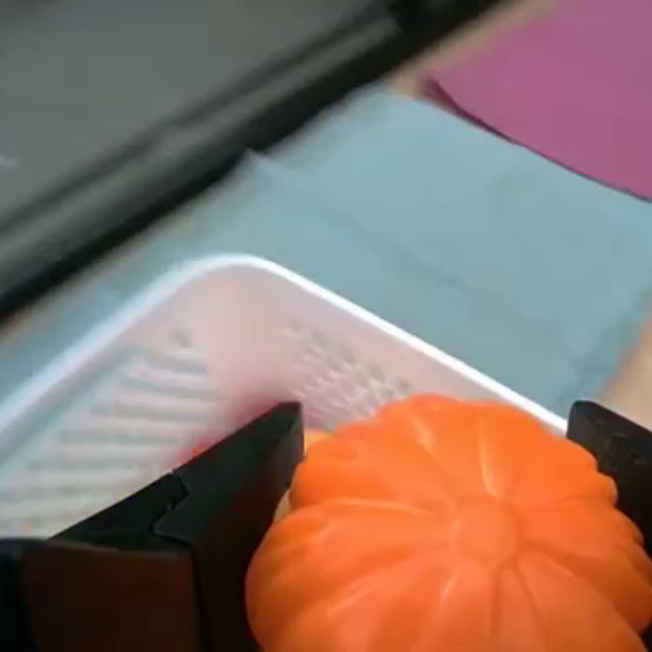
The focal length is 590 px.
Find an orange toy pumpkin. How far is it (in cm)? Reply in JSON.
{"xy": [453, 527], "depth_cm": 6.4}
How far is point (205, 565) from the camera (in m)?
0.063
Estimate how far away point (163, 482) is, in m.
0.073
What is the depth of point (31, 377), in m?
0.255
